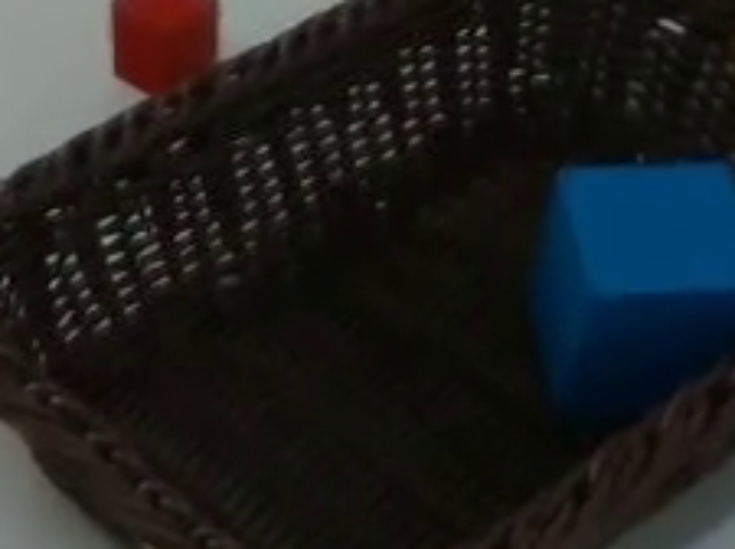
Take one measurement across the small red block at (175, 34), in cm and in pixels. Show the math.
Real span: about 3.6 cm
Opposite edges: (112, 34), (217, 34)
Apparent span = 217 - 112 = 105 px
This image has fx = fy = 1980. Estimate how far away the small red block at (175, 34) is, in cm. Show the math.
Distance from the camera = focal length * real span / apparent span = 1980 * 3.6 / 105 = 67.9 cm
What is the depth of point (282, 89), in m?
0.598
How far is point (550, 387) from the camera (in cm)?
57.8
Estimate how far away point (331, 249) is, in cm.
62.5
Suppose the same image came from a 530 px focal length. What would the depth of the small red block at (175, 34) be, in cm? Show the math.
Distance from the camera = focal length * real span / apparent span = 530 * 3.6 / 105 = 18.2 cm
